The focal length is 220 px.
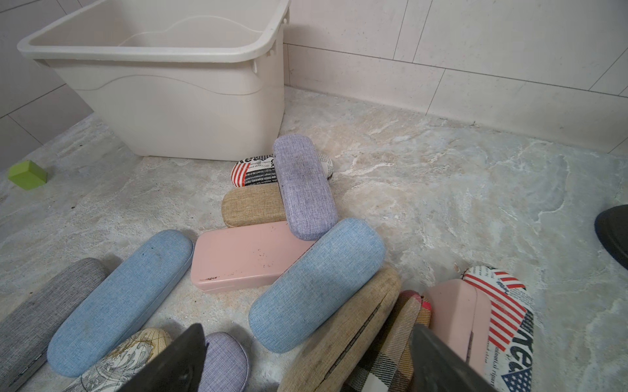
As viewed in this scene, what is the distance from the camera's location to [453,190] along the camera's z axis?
34.5cm

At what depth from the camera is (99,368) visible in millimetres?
213

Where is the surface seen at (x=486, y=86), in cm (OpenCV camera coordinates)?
(33.6, -20.9, 40.6)

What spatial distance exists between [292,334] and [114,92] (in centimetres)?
36.8

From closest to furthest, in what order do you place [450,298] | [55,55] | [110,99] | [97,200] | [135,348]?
1. [450,298]
2. [135,348]
3. [55,55]
4. [110,99]
5. [97,200]

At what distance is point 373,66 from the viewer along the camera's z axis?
0.457 metres

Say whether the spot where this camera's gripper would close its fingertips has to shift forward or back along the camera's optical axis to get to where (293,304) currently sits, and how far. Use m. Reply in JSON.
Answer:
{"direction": "forward", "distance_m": 0.124}

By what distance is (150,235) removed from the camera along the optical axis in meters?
0.326

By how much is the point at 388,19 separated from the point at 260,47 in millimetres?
295

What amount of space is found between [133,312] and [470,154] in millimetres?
541

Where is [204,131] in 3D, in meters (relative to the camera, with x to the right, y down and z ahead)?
(-0.155, -0.111, 0.343)

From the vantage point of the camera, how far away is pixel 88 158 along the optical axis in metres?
0.429

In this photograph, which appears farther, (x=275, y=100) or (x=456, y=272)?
(x=275, y=100)

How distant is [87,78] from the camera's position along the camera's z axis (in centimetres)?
28.3

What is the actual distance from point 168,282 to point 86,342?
3.40 inches

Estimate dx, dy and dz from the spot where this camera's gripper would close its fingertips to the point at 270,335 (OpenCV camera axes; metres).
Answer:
(-0.034, 0.069, 0.127)

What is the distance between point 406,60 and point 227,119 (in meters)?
0.359

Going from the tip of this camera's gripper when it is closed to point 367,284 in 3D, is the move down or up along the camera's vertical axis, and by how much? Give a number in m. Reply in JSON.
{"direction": "down", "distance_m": 0.020}

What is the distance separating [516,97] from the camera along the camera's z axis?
0.398m

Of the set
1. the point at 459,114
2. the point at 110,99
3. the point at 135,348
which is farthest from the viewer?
the point at 459,114

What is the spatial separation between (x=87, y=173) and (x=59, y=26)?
21.1 cm

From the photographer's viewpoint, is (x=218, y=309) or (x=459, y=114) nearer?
(x=218, y=309)

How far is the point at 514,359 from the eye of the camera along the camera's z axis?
19.5 cm

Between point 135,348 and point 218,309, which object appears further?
point 218,309

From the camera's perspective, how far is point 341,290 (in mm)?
218

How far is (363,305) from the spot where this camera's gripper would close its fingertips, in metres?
0.125

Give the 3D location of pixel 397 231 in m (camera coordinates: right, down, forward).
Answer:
(0.132, 0.031, 0.311)
